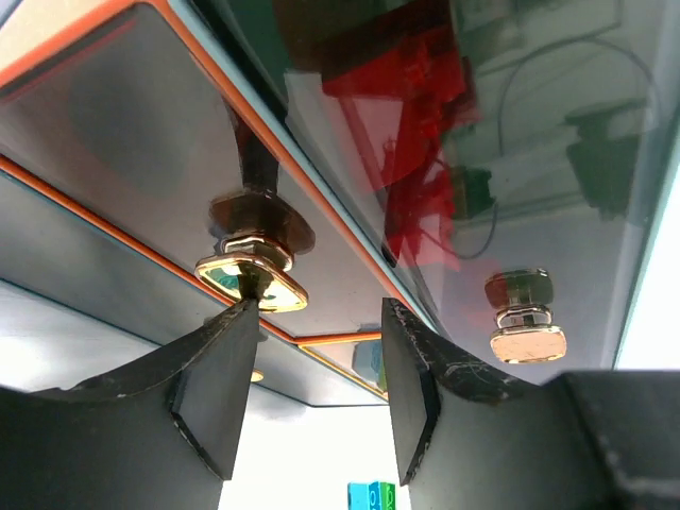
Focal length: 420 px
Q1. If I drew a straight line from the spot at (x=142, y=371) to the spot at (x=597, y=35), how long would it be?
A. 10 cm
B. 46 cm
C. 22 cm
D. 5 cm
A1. A.

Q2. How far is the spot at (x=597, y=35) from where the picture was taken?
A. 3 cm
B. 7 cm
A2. B.

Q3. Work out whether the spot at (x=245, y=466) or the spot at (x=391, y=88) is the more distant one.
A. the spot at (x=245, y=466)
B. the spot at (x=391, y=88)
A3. A.

